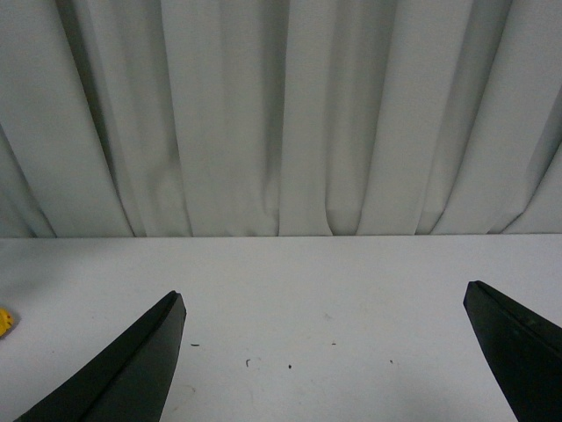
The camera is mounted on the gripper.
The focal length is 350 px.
In this photo, does point <200, 383> lie less than 60 centimeters from the point the shot was taken from?
[1] Yes
[2] No

1

At what distance from the camera does point <324, 325> appear?
[1] 43.1 centimeters
[2] 80.4 centimeters

1

Point <54, 19> or point <223, 229>, which one's closer?
[1] point <54, 19>
[2] point <223, 229>

1

How far into the scene is point <111, 282>, counting from the camera?
[1] 166.3 centimeters
[2] 27.8 centimeters
[3] 91.6 centimeters
[4] 50.4 centimeters

4

How far from the camera would you say point <302, 80> is?
[1] 24.8 centimeters
[2] 42.4 centimeters

2

Tell me how far into the scene point <383, 76> sits, measured from the camera.
[1] 44.9 centimeters
[2] 88.4 centimeters

1

How far is point <302, 80> away from point <223, 229>?
[1] 40.8 centimeters
[2] 27.7 centimeters
[3] 18.8 centimeters
[4] 60.1 centimeters

2

